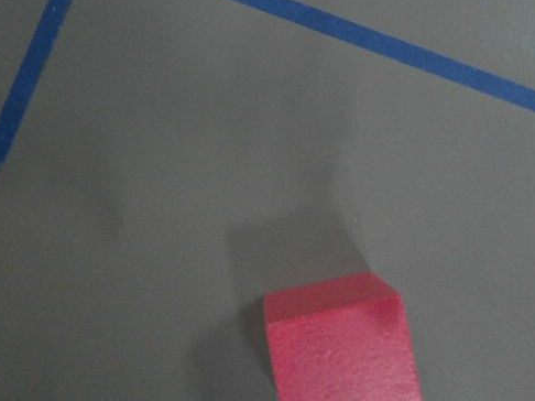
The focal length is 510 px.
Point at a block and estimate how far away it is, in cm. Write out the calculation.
Position in the image: (338, 339)
Edge pixels: (271, 360), (409, 333)
Size in the image = √((409 − 271)² + (360 − 333)²) = 141 px
Real size ≈ 5.0 cm
Depth = focal length × real size / size in the image = 510 × 5.0 / 141 = 18.1 cm
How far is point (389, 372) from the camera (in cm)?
18.2
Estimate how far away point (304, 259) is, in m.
0.227
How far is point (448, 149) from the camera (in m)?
0.234
